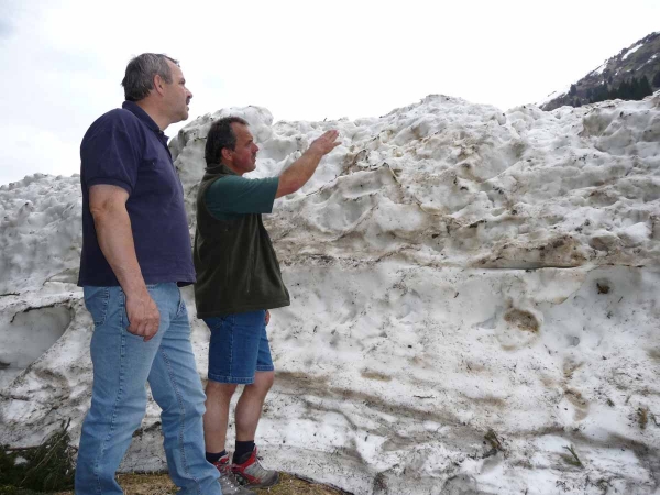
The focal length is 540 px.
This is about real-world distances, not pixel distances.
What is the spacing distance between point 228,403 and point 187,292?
8.13 ft

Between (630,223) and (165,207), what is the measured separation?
3.73 meters

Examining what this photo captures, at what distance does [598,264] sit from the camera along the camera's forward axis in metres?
4.28

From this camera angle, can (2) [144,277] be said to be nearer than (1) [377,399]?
Yes

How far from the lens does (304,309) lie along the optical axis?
16.5 feet

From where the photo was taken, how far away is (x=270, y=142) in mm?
6707

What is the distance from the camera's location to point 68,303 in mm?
5379

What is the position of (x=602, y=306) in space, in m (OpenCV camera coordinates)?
(2.15, 0.46, 4.26)

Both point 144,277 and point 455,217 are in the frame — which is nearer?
point 144,277

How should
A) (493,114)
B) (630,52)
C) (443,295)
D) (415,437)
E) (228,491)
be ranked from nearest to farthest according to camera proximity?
1. (228,491)
2. (415,437)
3. (443,295)
4. (493,114)
5. (630,52)

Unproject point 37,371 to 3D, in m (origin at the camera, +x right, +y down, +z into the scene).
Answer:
(-2.61, 1.10, 4.82)

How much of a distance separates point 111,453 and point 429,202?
145 inches

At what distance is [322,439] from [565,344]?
6.54 feet

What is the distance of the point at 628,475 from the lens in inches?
127

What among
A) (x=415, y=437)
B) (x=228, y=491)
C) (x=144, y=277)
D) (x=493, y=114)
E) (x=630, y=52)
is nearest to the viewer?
(x=144, y=277)

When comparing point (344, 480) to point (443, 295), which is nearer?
point (344, 480)

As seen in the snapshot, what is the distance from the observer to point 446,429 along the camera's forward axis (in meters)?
3.71

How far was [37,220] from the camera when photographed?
7.01 metres

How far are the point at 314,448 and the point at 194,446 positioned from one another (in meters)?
1.28

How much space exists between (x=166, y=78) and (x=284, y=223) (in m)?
2.99

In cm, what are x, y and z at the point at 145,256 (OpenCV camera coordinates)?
(-86, 4, 253)

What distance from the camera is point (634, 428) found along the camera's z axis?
344cm

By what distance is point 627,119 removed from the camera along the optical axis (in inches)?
200
